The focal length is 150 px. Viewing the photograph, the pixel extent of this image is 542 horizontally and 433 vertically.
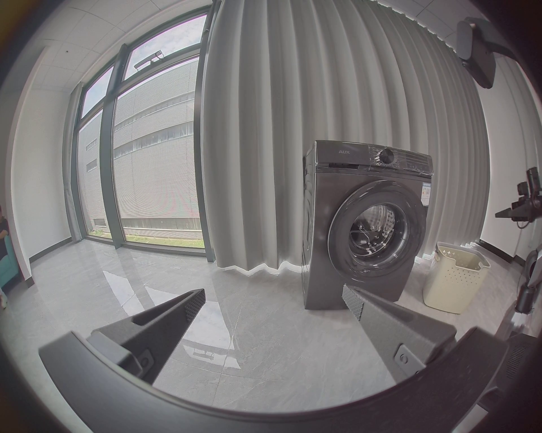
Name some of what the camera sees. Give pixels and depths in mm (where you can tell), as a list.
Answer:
- machine (366, 226): 612 mm
- tall window (152, 146)
- basket (454, 276)

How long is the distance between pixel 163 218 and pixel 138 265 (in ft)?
1.79

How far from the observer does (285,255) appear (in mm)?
1116

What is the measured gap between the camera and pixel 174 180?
1212 millimetres

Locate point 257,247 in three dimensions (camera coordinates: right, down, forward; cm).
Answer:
(-9.5, 23.0, 107.7)

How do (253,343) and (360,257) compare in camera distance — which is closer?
(253,343)

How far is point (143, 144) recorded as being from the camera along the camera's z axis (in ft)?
3.74

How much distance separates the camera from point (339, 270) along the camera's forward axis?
1.911 feet

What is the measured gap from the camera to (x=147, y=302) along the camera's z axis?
683mm

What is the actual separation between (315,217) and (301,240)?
1.575 ft

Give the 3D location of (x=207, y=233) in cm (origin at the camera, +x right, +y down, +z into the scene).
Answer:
(-50.5, 13.8, 112.9)

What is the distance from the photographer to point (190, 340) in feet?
1.68

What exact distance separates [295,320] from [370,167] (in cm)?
79.1

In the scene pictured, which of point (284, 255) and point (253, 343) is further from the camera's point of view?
point (284, 255)

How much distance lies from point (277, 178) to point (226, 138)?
43.6 centimetres

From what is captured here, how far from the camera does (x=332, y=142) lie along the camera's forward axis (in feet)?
1.60

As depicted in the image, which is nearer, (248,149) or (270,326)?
(270,326)

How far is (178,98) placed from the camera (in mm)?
999
